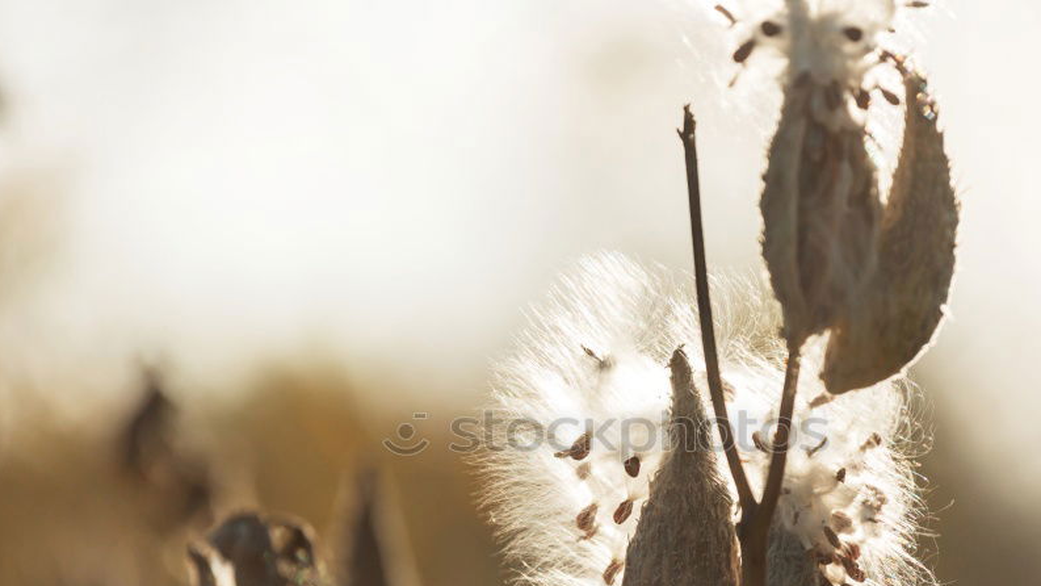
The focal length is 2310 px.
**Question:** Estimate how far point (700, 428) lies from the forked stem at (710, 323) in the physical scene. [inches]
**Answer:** 2 inches.

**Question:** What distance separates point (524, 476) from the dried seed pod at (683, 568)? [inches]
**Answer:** 4 inches.

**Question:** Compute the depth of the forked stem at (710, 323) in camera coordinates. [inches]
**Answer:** 20 inches.

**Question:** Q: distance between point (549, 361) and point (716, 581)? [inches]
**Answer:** 5 inches.

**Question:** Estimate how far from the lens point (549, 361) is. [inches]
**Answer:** 25 inches.

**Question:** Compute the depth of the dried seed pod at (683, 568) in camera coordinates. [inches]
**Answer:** 22 inches.

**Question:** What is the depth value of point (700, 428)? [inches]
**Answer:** 22 inches.

